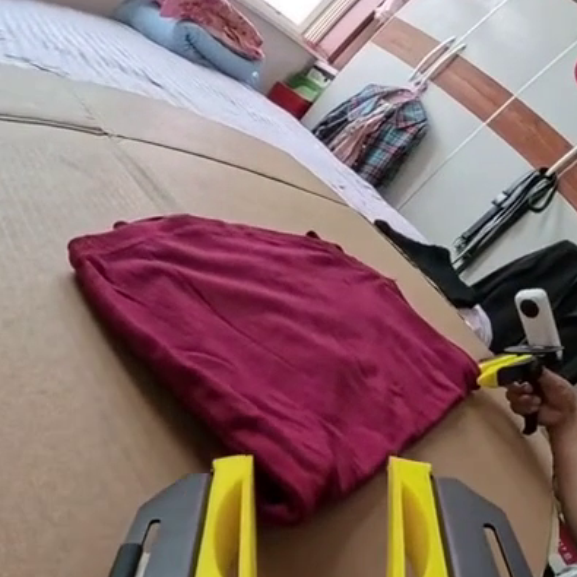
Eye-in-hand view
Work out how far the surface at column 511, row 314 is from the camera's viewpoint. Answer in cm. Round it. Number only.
245
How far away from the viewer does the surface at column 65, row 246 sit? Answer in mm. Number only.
380
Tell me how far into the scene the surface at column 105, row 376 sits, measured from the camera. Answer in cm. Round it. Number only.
28
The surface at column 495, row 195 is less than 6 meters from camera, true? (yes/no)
yes
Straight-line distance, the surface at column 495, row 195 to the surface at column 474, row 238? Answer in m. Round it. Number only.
0.37
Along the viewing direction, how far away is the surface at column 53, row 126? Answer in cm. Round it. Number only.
60
